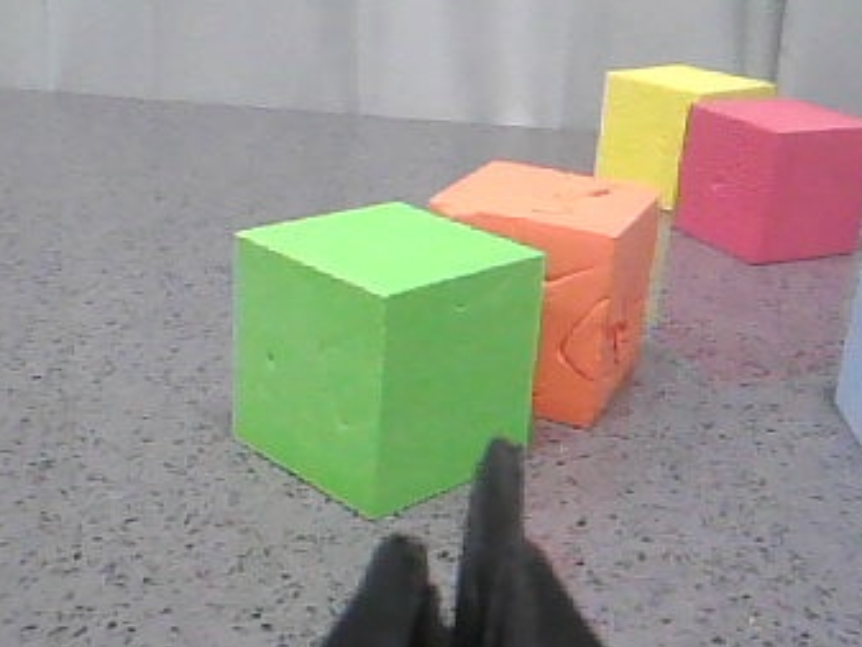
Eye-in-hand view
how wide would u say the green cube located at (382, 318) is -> Around 0.081 meters, I'd say.
